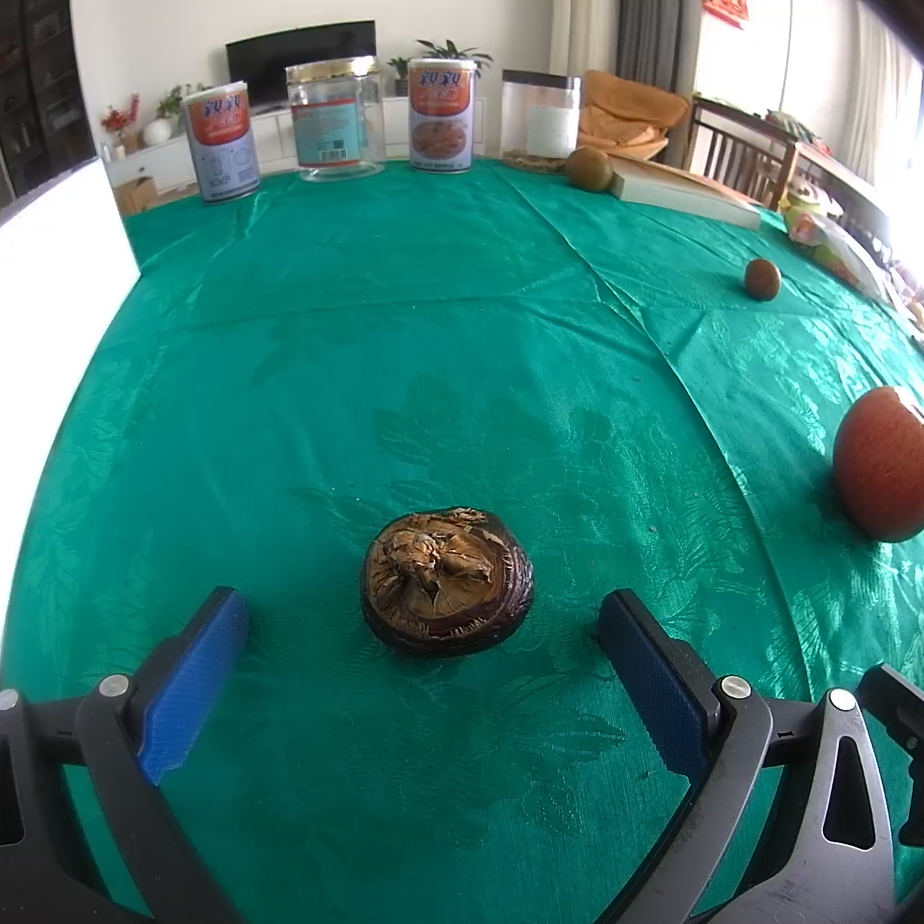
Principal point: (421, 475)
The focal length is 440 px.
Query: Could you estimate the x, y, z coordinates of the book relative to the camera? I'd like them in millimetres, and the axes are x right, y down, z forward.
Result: (269, -277, 319)
